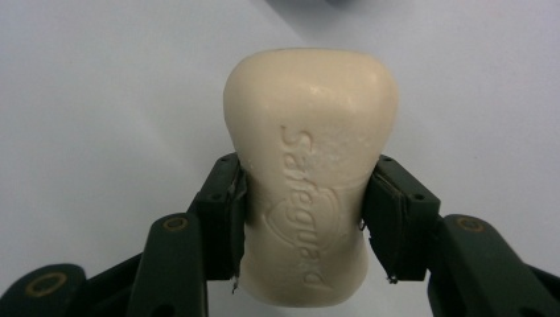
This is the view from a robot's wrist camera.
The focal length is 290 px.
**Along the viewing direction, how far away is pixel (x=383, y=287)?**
Approx. 17.4 cm.

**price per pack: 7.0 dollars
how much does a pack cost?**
a pack costs 7.0 dollars.

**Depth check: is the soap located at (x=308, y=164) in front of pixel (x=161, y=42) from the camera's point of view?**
Yes.

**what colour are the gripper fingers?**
black or very dark

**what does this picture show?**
it shows a robotic-looking gripper holding a bar of safeguard soap over a plain pale surface.

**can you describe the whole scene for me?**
a cream bar of soap with safeguard pressed into it is held between two dark gripper fingers. the background is a plain, pale surface, and a bit of something dark and blurry shows at the top edge.

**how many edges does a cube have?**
a cube has 12 edges.

